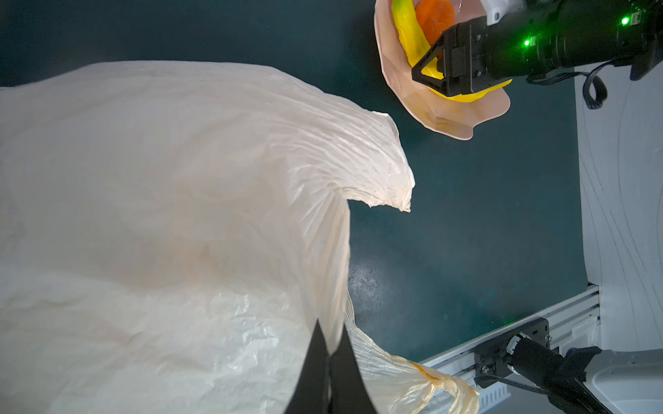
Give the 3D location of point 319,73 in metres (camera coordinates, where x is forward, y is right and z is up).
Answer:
(0.305, -0.011, 0.156)

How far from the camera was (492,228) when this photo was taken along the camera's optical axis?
0.421 meters

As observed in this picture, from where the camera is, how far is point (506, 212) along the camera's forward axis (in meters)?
0.431

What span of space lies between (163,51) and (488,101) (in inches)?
16.32

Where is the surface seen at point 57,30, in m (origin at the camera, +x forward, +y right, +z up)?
(0.219, -0.256, 0.150)

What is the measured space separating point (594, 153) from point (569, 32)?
1.629ft

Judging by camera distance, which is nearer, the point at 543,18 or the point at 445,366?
the point at 543,18

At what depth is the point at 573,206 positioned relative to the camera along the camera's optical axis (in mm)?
499

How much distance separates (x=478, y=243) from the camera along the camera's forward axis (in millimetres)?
410

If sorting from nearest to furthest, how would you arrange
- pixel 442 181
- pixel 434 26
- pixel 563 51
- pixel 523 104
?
pixel 563 51
pixel 434 26
pixel 442 181
pixel 523 104

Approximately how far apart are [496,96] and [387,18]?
187 mm

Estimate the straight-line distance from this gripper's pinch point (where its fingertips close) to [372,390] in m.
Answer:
0.245

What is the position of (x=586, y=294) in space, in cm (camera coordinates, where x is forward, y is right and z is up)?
(51.9, 58.0, -19.7)

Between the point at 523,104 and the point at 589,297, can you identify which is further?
the point at 589,297

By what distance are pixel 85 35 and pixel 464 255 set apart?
1.831 ft

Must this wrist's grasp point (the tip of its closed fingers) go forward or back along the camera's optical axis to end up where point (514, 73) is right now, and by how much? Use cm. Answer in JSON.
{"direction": "forward", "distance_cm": 12.4}

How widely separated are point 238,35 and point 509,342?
2.054 ft

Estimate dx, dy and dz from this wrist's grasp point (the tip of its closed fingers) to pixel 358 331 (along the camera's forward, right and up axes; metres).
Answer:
(0.233, 0.044, -0.121)

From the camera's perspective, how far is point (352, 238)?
1.079 ft

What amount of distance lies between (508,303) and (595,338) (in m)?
0.316

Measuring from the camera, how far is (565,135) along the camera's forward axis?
1.593ft

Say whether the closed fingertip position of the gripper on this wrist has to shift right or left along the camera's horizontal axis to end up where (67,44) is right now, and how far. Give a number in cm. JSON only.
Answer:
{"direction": "left", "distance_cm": 24.8}

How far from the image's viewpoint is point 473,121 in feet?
1.060

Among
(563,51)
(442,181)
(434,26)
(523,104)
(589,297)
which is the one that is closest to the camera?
(563,51)

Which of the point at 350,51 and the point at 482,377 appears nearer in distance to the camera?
the point at 350,51

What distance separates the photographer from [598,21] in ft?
0.544

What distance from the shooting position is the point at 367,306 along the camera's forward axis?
13.43 inches
